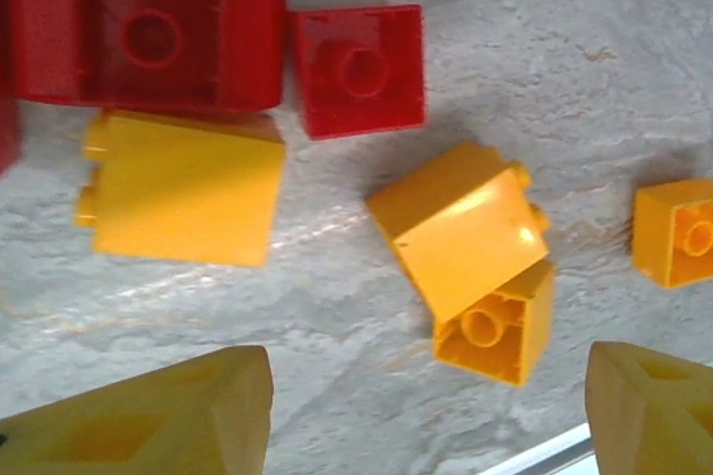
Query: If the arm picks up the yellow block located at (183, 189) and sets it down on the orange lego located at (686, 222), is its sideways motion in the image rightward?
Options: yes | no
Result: yes
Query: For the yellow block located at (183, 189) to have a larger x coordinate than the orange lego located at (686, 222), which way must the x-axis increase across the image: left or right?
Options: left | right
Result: left
